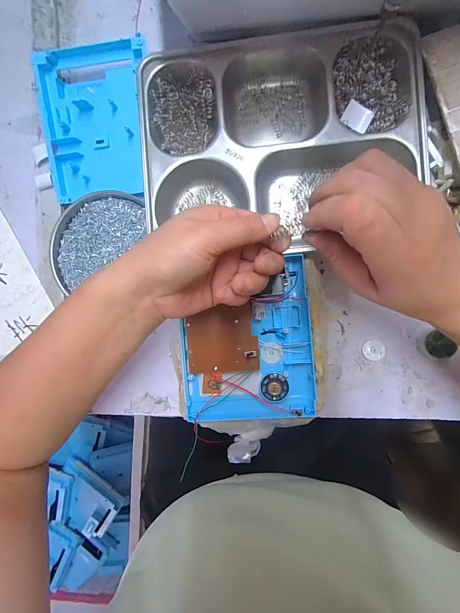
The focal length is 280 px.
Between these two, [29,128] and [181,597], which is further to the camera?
[29,128]

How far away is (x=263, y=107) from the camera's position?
1.052ft

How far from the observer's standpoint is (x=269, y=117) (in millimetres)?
323

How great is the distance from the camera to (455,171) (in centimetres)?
27.6

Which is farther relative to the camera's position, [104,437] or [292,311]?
[104,437]

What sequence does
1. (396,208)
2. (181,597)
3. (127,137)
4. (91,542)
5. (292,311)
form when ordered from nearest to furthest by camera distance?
(396,208) < (181,597) < (292,311) < (127,137) < (91,542)

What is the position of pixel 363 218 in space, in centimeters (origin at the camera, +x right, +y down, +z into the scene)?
(6.9, -4.5, 14.7)

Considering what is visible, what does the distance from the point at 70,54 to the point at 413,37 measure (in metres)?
0.358

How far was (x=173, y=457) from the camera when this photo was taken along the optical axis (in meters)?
0.392

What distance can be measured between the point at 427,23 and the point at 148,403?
51.4 centimetres

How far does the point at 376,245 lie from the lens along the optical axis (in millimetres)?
152

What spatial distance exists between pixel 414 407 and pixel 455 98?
312 mm

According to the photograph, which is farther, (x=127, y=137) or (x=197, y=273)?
(x=127, y=137)

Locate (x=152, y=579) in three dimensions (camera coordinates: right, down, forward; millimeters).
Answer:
(-57, 200, 206)

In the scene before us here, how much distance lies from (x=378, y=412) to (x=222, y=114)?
1.192 ft

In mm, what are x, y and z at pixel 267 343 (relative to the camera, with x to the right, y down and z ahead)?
(39, 39, 297)

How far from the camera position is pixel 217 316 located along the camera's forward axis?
0.293 metres

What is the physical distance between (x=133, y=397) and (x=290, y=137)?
0.356 m

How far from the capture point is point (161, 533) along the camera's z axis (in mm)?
243

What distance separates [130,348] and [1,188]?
29.5cm

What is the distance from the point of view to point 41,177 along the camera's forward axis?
33.8cm

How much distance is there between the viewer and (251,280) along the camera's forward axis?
0.197 m

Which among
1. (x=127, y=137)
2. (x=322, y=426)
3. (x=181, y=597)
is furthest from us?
(x=322, y=426)
